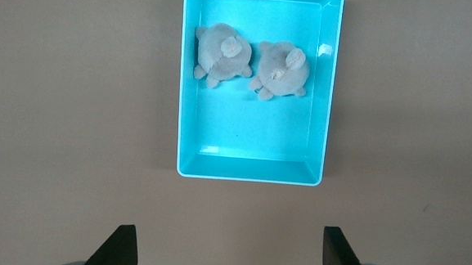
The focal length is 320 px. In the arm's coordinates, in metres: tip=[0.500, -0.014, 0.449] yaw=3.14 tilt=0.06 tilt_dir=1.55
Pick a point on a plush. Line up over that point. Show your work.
Plush: pixel (224, 51)
Going straight down, the gripper lands at: (244, 122)
Offset right in the image ≈ -0.026 m
Offset up in the image ≈ 0.127 m
Image right, in the arm's axes = (cos(yaw), sin(yaw)) = (cos(3.14), sin(3.14)) = (-1.000, 0.002)
Image up, in the arm's axes = (-sin(yaw), cos(yaw)) = (-0.002, -1.000)
Move = offset right × image right + offset up × image up = -0.026 × (-1.000, 0.002) + 0.127 × (-0.002, -1.000) = (0.026, -0.127) m
Target = tip + move = (0.500, -0.014) + (0.026, -0.127) = (0.526, -0.141) m
Length of the move = √(0.026² + (-0.127)²) = 0.130 m
Lined up before moving (within 0.02 m)? 0.130 ≥ 0.02, so no
